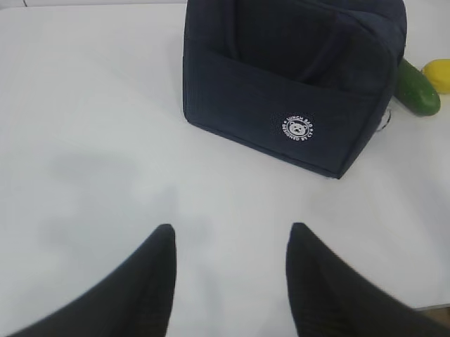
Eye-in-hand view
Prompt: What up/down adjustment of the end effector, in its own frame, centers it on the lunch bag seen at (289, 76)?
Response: Up by 0.9 in

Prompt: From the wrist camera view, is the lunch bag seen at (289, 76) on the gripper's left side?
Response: No

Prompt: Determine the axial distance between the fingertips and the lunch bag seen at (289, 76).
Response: 9.8 in

